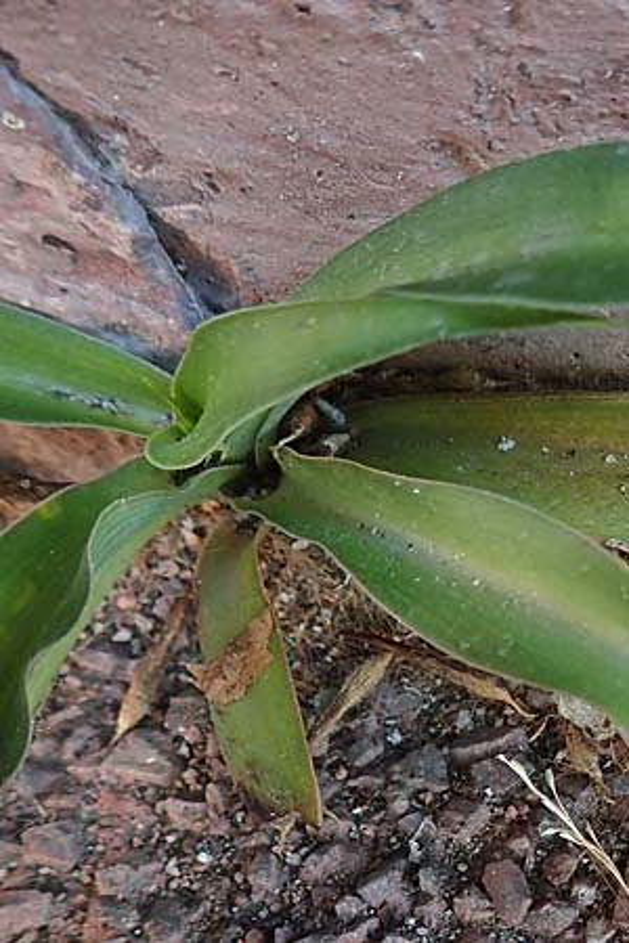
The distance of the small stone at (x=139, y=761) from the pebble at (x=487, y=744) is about 0.118 m.
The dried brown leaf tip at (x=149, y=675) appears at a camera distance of 0.849 m.
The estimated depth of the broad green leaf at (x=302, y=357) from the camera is 0.716 m.
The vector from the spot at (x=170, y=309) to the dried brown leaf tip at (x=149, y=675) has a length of 0.128 m.
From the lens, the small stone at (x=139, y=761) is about 0.825 m away.
